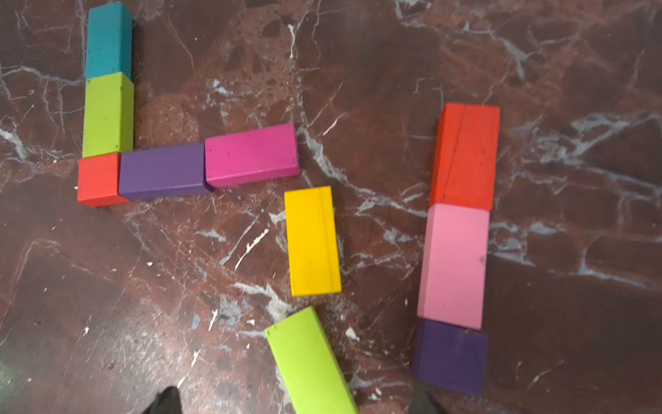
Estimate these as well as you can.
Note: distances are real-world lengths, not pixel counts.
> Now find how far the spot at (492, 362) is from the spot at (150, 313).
20.7cm
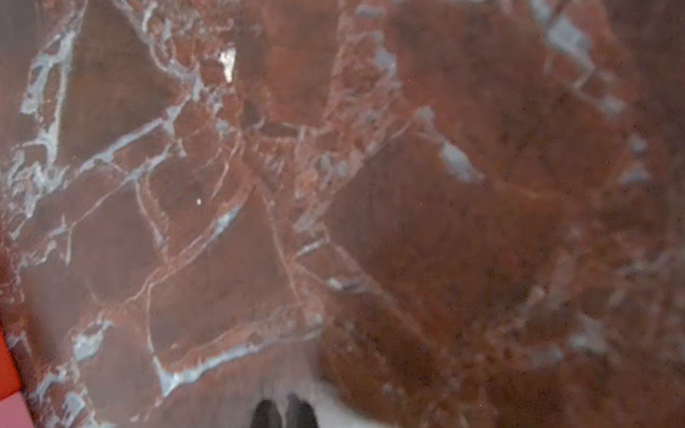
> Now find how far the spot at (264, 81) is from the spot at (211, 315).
5.3cm
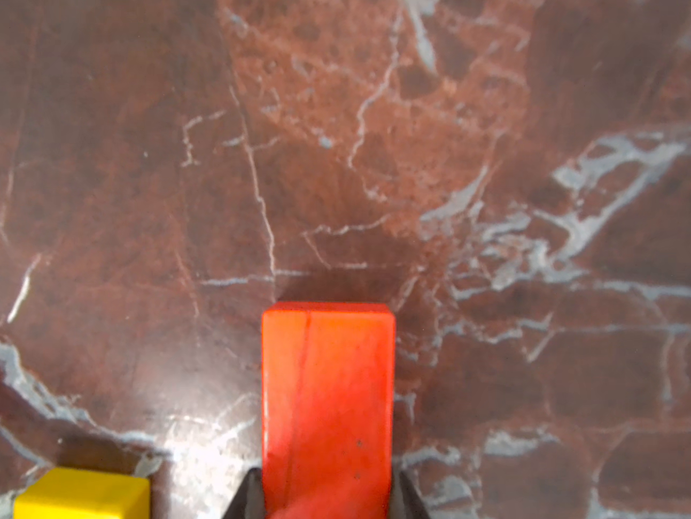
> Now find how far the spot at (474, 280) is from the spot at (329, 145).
4.9cm
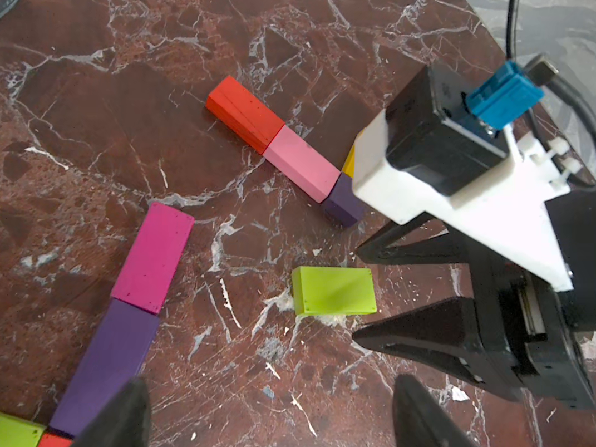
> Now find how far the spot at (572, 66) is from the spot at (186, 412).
68.5cm
